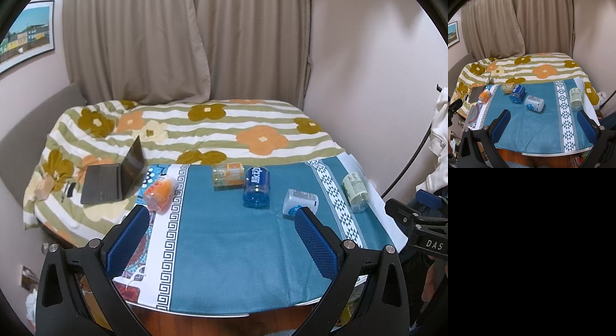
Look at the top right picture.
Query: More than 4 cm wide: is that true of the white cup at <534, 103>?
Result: yes
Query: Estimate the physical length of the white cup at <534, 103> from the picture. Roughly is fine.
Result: 9 cm
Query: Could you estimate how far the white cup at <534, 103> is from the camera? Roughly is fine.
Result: 34 cm
